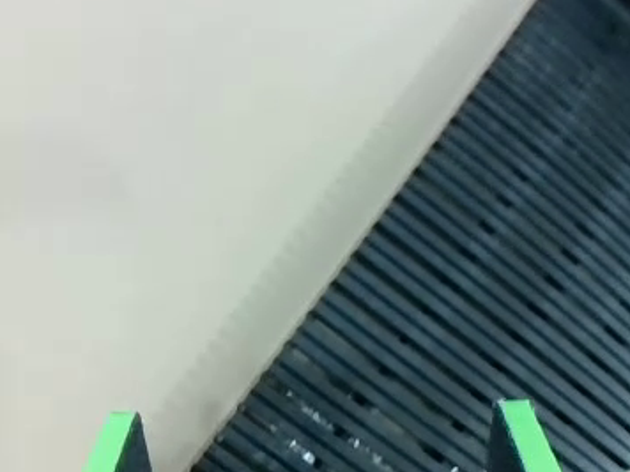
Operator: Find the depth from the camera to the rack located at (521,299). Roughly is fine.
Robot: 28cm
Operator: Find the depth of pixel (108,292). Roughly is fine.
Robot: 27cm
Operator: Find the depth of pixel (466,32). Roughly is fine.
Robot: 32cm
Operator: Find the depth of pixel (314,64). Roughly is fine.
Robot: 31cm
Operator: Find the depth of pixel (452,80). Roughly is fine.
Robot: 32cm
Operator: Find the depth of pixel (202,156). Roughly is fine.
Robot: 29cm
